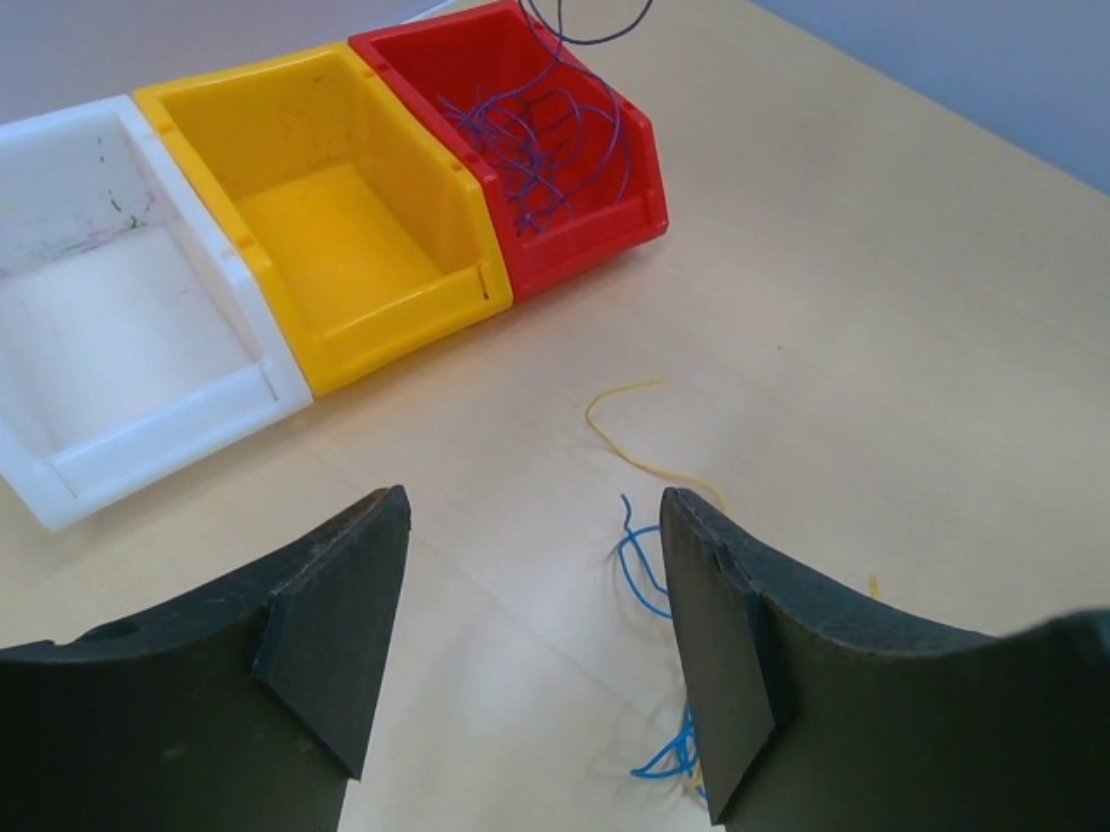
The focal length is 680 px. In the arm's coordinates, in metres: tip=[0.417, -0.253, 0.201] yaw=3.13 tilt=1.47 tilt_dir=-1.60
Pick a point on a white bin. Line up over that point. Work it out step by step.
White bin: at (144, 354)
Spot straight below the gripper: (493, 684)
Gap right in the image ≈ -0.193 m
Gap up in the image ≈ 0.159 m
Image right, in the arm's axes = (cos(yaw), sin(yaw)) = (cos(3.13), sin(3.13)) = (-1.000, 0.012)
Image up, in the arm's axes = (-sin(yaw), cos(yaw)) = (-0.012, -1.000)
Move = gap right × image right + gap up × image up = -0.193 × (-1.000, 0.012) + 0.159 × (-0.012, -1.000) = (0.191, -0.161) m
Goal = tip + move = (0.417, -0.253) + (0.191, -0.161) = (0.608, -0.414) m
Distance to move = √(0.191² + (-0.161)²) = 0.250 m
Already lined up (within 0.02 m)? 0.250 ≥ 0.02, so no
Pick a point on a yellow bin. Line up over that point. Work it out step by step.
Yellow bin: at (359, 226)
Spot straight below the gripper: (493, 684)
Gap right in the image ≈ -0.097 m
Gap up in the image ≈ 0.267 m
Image right, in the arm's axes = (cos(yaw), sin(yaw)) = (cos(3.13), sin(3.13)) = (-1.000, 0.012)
Image up, in the arm's axes = (-sin(yaw), cos(yaw)) = (-0.012, -1.000)
Move = gap right × image right + gap up × image up = -0.097 × (-1.000, 0.012) + 0.267 × (-0.012, -1.000) = (0.094, -0.268) m
Goal = tip + move = (0.417, -0.253) + (0.094, -0.268) = (0.511, -0.521) m
Distance to move = √(0.094² + (-0.268)²) = 0.284 m
Already lined up (within 0.02 m)? 0.284 ≥ 0.02, so no
